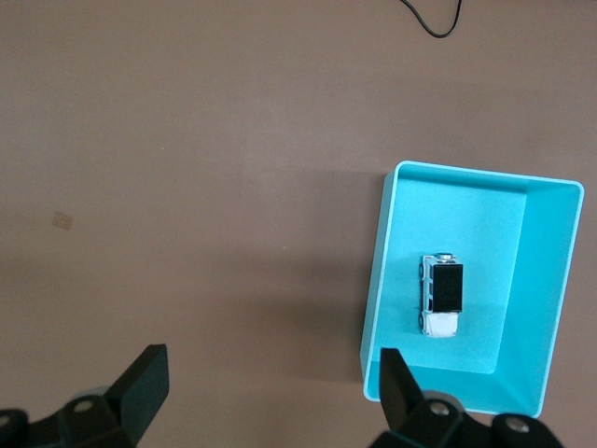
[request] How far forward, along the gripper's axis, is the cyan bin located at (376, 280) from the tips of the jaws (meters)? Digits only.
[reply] 0.337
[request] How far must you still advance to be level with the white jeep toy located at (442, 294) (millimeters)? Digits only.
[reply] 342
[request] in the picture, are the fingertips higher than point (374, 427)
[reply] yes
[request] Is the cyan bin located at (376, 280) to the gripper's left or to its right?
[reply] right
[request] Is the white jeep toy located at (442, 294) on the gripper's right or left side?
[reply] right
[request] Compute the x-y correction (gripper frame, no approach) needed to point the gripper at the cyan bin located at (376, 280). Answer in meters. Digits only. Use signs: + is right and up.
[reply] 0.120, -0.057
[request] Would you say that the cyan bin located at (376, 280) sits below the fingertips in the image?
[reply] no
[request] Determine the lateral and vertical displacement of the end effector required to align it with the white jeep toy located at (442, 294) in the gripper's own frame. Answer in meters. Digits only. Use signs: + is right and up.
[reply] 0.217, -0.079
